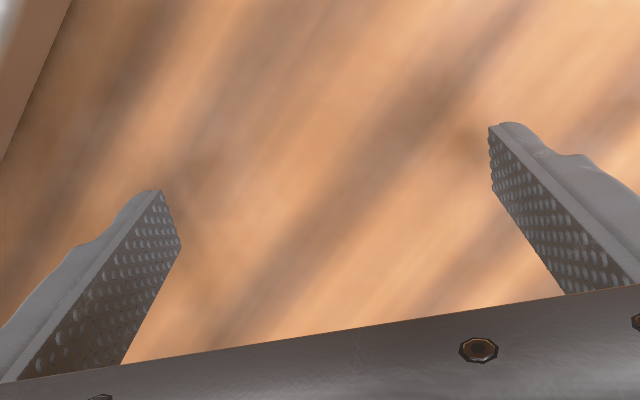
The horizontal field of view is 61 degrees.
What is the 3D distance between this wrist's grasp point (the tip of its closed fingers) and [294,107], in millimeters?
32

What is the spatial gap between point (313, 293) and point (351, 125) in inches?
2.86

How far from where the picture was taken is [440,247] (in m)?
0.213

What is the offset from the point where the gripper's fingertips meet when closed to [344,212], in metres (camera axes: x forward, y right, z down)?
(0.022, 0.007, 0.008)

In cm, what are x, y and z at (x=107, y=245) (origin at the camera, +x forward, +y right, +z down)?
(15.0, -5.9, 1.3)

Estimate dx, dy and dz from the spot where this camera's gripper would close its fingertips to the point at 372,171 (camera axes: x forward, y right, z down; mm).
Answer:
(15, 17, -7)

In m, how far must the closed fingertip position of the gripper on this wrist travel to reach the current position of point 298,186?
0.021

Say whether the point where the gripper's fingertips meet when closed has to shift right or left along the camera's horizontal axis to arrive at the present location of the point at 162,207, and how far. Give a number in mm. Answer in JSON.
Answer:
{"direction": "left", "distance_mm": 55}

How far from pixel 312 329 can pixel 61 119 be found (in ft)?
0.421

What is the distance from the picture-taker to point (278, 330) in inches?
9.08

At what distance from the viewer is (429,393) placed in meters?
0.062

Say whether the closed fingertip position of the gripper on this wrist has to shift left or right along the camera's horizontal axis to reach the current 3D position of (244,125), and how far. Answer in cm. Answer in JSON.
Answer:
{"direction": "left", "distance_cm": 2.9}

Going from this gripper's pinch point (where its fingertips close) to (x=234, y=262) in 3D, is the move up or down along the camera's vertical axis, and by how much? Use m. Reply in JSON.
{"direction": "down", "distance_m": 0.029}

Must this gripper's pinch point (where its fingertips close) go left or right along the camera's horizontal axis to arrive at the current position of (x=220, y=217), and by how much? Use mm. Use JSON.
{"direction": "left", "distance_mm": 41}

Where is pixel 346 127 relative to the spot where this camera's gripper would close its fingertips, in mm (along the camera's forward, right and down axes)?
(8, 7, -23)

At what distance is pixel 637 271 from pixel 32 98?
19.2 centimetres

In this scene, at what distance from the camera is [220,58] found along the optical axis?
0.185 m

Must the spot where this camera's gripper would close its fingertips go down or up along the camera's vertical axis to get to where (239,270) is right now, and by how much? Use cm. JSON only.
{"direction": "down", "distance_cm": 3.2}

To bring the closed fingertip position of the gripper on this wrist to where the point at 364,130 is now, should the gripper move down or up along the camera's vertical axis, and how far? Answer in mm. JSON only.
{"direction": "up", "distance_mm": 22}

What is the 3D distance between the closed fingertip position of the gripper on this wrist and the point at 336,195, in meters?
0.020
